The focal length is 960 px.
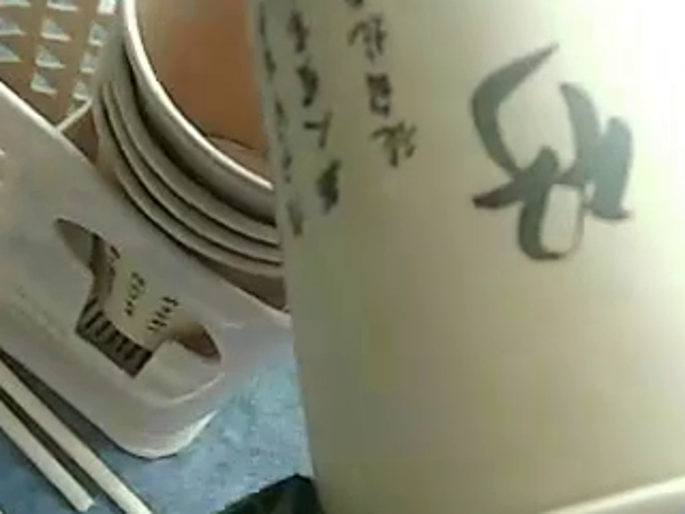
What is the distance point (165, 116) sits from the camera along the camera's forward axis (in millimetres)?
171

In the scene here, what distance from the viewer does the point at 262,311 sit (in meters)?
0.197

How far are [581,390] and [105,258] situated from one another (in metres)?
0.164

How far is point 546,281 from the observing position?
0.321 feet

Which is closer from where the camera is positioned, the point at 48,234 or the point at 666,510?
the point at 666,510

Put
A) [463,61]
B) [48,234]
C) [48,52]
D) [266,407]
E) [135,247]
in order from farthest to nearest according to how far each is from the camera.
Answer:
[266,407], [48,52], [48,234], [135,247], [463,61]

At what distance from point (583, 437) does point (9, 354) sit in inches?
10.49

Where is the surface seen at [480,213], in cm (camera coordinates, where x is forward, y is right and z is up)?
(10.3, 1.5, 0.5)

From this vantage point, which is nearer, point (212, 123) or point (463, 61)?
point (463, 61)

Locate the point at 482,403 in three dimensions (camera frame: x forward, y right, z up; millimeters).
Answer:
(98, 14, -15)

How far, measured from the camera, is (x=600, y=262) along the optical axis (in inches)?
3.82

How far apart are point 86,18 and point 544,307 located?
223 millimetres

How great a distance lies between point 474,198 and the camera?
0.340ft

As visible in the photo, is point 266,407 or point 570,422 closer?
point 570,422

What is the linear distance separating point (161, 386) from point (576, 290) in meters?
0.192

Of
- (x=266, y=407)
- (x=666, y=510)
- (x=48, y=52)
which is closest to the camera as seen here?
(x=666, y=510)

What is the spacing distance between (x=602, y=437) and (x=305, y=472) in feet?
0.874

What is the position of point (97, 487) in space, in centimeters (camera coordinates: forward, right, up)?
(32.0, -8.1, -7.6)

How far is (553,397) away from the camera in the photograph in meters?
0.094

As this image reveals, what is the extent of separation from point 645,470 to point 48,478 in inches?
10.30

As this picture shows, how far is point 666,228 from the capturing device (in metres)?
0.098

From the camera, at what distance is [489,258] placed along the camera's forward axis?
0.332 feet

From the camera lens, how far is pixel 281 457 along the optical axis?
34.7cm
